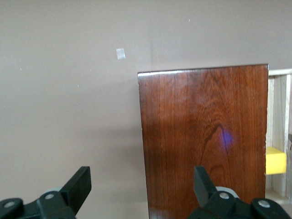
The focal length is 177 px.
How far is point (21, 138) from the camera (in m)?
0.577
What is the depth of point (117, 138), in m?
0.574
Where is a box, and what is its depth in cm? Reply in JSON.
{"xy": [205, 137], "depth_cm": 36.0}
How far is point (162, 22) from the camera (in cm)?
52.1
